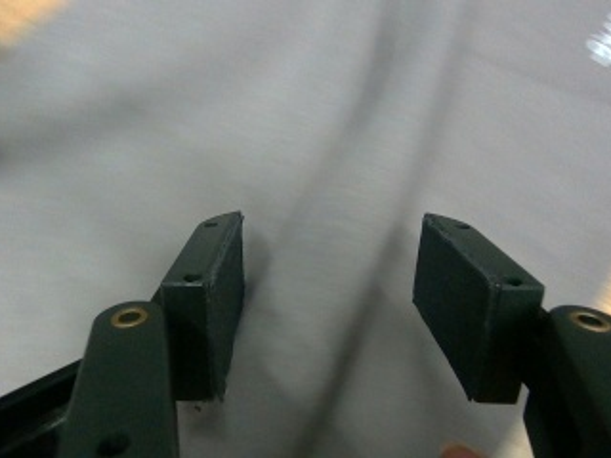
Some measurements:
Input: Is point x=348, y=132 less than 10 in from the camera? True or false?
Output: true
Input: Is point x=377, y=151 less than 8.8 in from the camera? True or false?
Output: true
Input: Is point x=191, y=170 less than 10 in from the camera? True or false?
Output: true
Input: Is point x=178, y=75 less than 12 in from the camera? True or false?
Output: true
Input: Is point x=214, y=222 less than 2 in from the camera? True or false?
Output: false
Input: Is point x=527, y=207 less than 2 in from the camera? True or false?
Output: false
